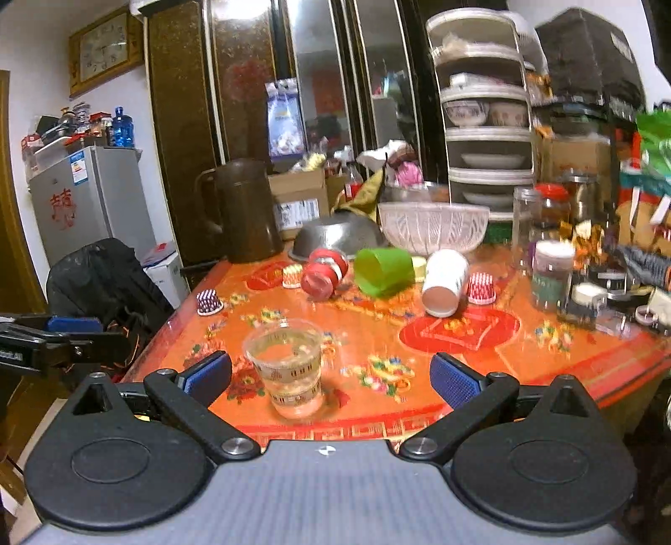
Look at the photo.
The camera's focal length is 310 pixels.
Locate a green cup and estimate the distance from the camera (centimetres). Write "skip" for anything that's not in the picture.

(x=383, y=270), 46.5 cm

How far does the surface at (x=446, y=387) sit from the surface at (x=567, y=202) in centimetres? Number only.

60.5

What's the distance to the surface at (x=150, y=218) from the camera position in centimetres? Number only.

175.3

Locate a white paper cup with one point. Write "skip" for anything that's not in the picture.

(x=444, y=283)

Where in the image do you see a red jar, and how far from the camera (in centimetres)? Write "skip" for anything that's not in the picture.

(x=325, y=273), 48.7 cm

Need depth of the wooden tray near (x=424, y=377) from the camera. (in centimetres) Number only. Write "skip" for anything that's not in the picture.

skip

